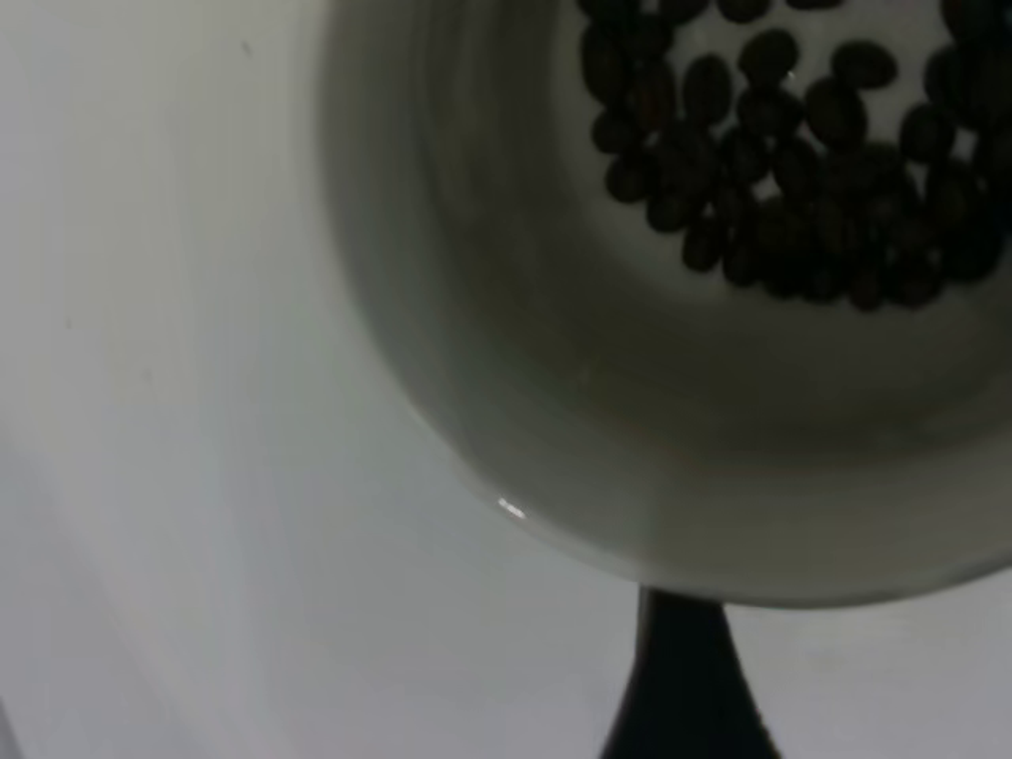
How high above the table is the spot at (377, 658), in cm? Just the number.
0.0
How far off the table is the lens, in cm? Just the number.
17.8
